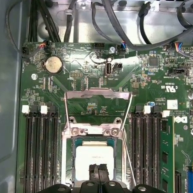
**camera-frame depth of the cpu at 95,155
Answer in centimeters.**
It's 19.4 centimeters away.

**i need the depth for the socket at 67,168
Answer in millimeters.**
Looks like 196 millimeters.

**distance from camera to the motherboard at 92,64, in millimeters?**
Around 212 millimeters.

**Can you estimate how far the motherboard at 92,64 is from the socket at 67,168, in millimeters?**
About 127 millimeters, straight-line.

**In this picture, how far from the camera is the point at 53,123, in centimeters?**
Roughly 19.9 centimeters.

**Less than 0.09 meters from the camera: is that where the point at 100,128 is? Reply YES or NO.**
NO

